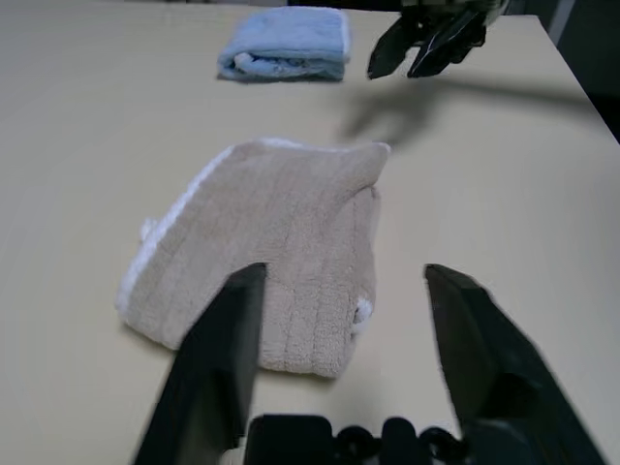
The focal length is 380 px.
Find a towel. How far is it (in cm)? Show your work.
Position in the image: (287, 43)
Edge pixels: (229, 43), (349, 43)
Size in pixels = 349 - 229 = 120 px
Actual size ≈ 13.3 cm
Depth = focal length * actual size / size in pixels = 380 * 13.3 / 120 = 42.1 cm
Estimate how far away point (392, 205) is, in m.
0.28
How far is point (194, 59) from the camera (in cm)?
48.9
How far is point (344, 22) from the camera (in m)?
0.43
